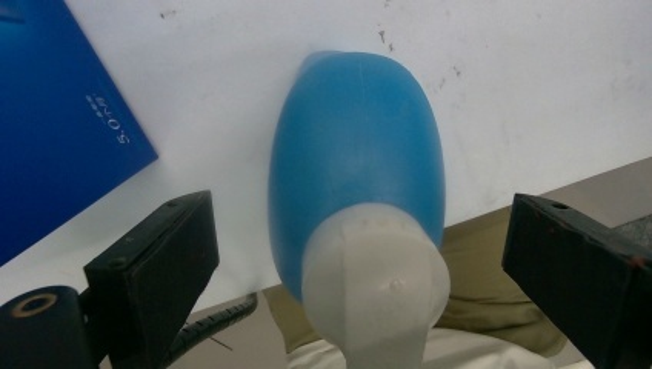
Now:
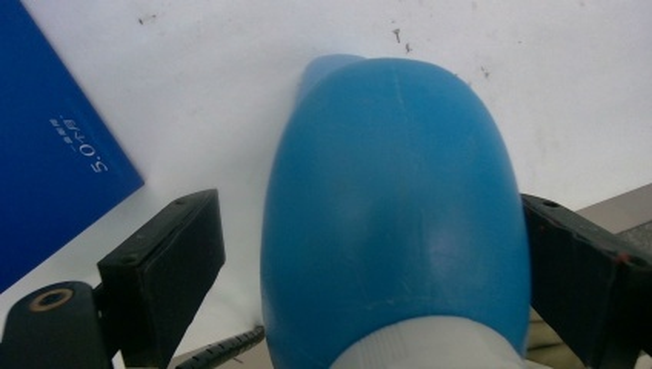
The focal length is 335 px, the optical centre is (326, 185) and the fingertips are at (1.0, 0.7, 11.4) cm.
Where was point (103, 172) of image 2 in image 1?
[126, 144]
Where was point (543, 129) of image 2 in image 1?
[507, 123]
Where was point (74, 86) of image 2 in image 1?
[102, 69]
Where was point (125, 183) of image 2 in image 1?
[140, 157]
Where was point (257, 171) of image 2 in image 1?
[258, 151]
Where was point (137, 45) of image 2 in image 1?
[158, 36]
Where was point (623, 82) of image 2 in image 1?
[574, 85]
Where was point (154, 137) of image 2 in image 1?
[169, 117]
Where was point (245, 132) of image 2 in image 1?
[248, 116]
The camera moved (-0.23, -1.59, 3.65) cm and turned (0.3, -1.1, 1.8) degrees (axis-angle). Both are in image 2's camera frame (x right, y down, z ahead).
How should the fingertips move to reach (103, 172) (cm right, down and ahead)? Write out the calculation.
In image 1: (126, 144)
Lens distortion: small
Without the rotation = (126, 144) rotated by (-0.3, 1.1, -1.8) degrees = (134, 152)
Shift in x = 134 − 103 = 31 px
Pixels from centre = 134 − 326 = -192 px
Depth = (focal length × move right − pixels from centre × move ahead) ÷ shift = (335 × (-0.23) − (-192) × 3.65) ÷ 31 = (-77.05 − (-700.8)) ÷ 31 = 623.75 ÷ 31 = 20.1 cm
Right of the camera = (x − centre x) × depth ÷ focal length = (103 − 326) × 20.1 ÷ 335 = -13.4 cm
Down from the camera = (y − centre y) × depth ÷ focal length = (172 − 185) × 20.1 ÷ 335 = -0.8 cm
From the fingertips = (right, down, depth) − fingertips = (-13.4, -0.8, 20.1) − (1.0, 0.7, 11.4) = (-14.4, -1.5, 8.7) cm
Would closing now pinch that exact spot? no
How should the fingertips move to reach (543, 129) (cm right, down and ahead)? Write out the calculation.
In image 1: (507, 123)
Lens distortion: small
Without the rotation = (507, 123) rotated by (-0.3, 1.1, -1.8) degrees = (513, 118)
Shift in x = 513 − 543 = -30 px
Pixels from centre = 513 − 326 = 187 px
Depth = (focal length × move right − pixels from centre × move ahead) ÷ shift = (335 × (-0.23) − 187 × 3.65) ÷ (-30) = (-77.05 − 682.55) ÷ (-30) = -759.6 ÷ (-30) = 25.3 cm
Right of the camera ≈ 16.6 cm
Down from the camera ≈ -4.2 cm
From the fingertips = (right, down, depth) − fingertips = (16.6, -4.2, 25.3) − (1.0, 0.7, 11.4) = (15.6, -4.9, 13.9) cm
Would closing now pinch that exact spot? no
